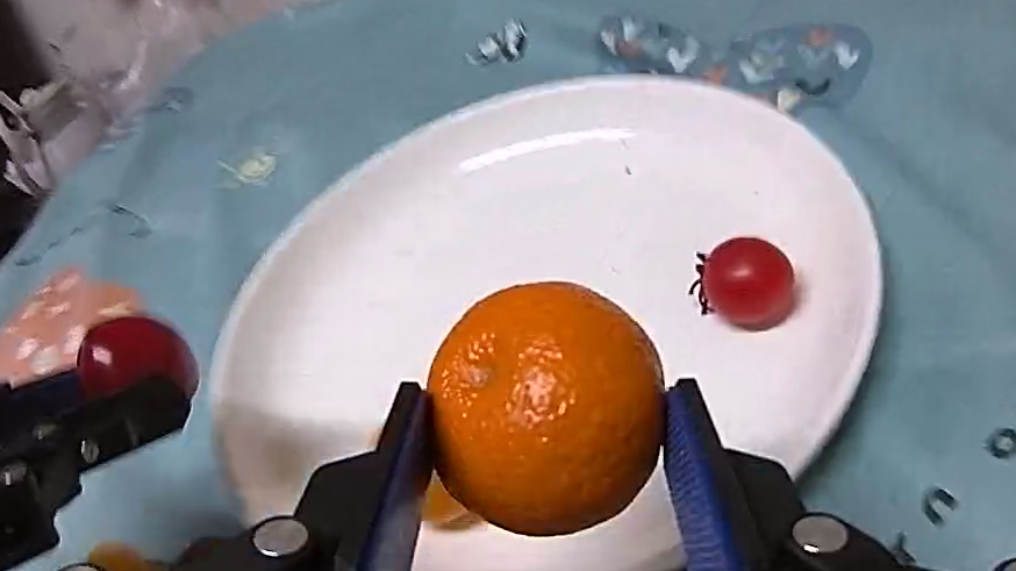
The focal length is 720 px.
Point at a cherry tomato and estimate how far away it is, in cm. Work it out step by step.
Position in the image: (750, 282)
Endpoints: (698, 284), (798, 284)
Size in the image = 798 - 698 = 100 px
Physical size ≈ 3.4 cm
Distance = focal length * physical size / size in the image = 720 * 3.4 / 100 = 24.5 cm
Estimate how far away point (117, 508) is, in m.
0.259
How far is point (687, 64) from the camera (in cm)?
33.6
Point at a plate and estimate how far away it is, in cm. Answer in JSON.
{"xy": [564, 159], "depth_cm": 34.4}
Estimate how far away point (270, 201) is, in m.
0.403
